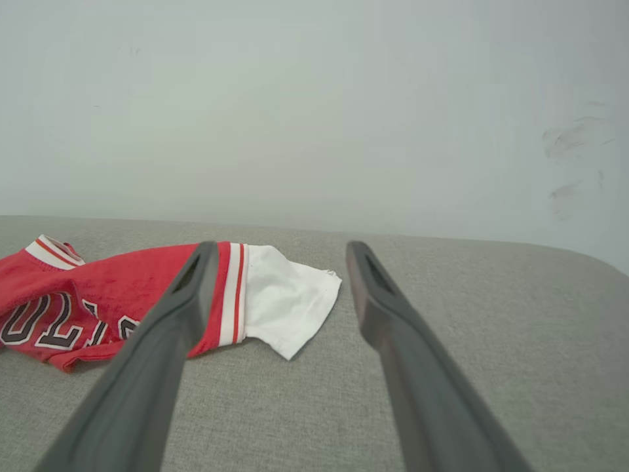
farther from camera (the surface at (619,383) vs the surface at (124,62)) ... The surface at (124,62).
the surface at (619,383) / the surface at (324,79) distance ... 51.0 cm.
viewer distance to the surface at (324,79) ... 53.0 cm.
lens-to-surface at (18,178) distance ... 65.1 cm.
the surface at (548,231) depth (from camera) ... 62.4 cm.
the surface at (124,62)–the surface at (18,178) distance ... 40.4 cm.
the surface at (183,139) depth from viewpoint ... 58.6 cm.
the surface at (171,120) distance to camera ... 57.1 cm.
